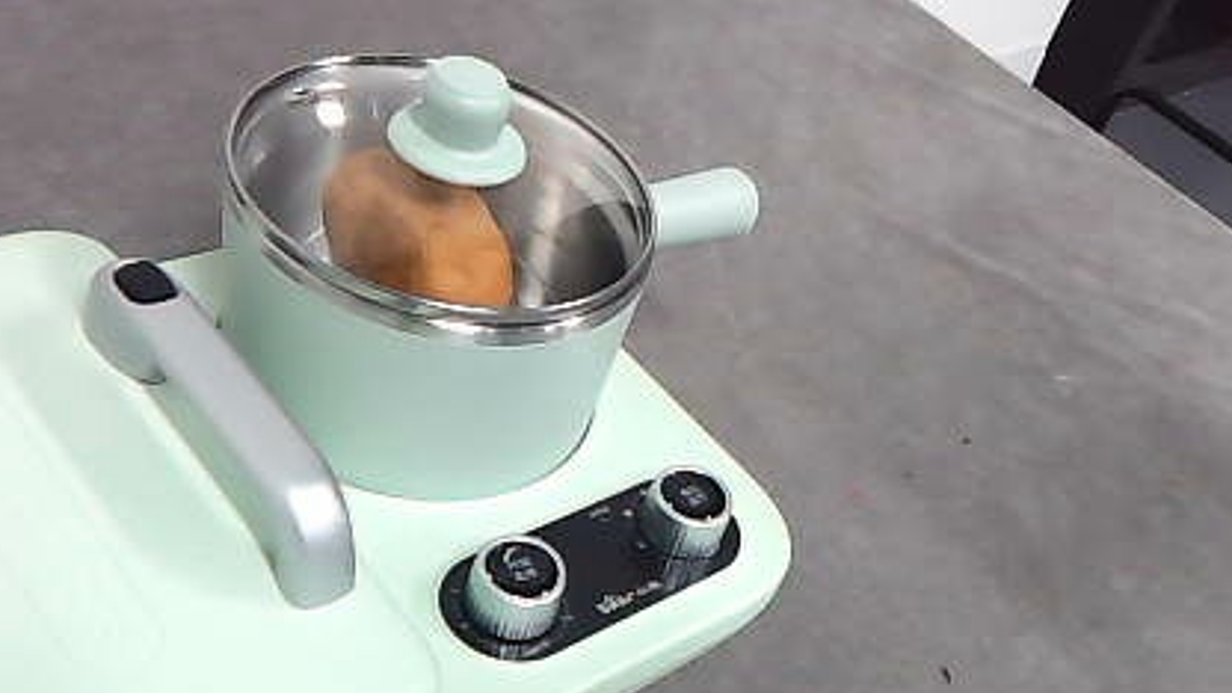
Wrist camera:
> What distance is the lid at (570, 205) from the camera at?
about 52 centimeters
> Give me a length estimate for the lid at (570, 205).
about 16 centimeters
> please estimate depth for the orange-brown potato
about 48 centimeters
